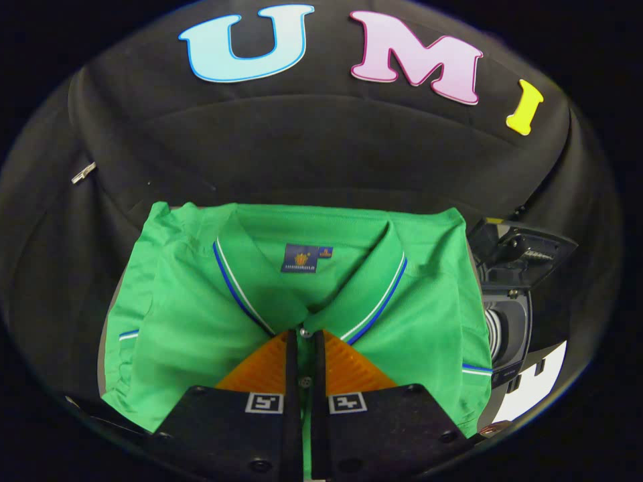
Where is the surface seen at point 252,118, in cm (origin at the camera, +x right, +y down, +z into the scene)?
(-17.0, -36.6, 46.5)

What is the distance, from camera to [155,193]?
624 mm

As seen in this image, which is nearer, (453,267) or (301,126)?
(453,267)

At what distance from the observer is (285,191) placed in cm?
70.0

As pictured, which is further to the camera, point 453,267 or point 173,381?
point 453,267

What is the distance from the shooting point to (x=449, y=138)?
0.51 meters

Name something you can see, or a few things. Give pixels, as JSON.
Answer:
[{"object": "small metal clip", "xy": [84, 172]}]

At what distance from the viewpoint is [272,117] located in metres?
0.47

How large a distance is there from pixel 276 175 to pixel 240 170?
11.6 cm

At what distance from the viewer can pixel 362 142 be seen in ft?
1.82

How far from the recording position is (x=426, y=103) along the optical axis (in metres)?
0.42

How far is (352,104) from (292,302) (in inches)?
21.69

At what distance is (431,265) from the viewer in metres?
0.19

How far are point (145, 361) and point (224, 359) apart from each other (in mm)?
72

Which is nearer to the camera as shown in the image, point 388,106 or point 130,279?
point 130,279

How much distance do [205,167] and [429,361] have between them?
72.7cm

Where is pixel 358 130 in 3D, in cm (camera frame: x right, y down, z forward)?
(10.3, -34.5, 52.4)

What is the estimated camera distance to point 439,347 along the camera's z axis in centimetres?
13.0
